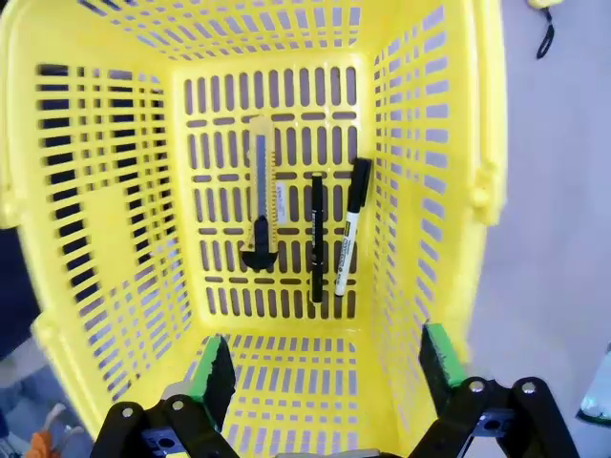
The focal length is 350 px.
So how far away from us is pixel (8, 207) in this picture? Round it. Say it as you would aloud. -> fourteen centimetres
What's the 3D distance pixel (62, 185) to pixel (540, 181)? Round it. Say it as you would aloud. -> forty-two centimetres
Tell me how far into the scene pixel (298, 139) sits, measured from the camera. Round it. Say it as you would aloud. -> thirty centimetres
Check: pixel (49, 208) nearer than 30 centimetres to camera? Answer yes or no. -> yes
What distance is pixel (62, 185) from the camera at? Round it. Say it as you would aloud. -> eighteen centimetres
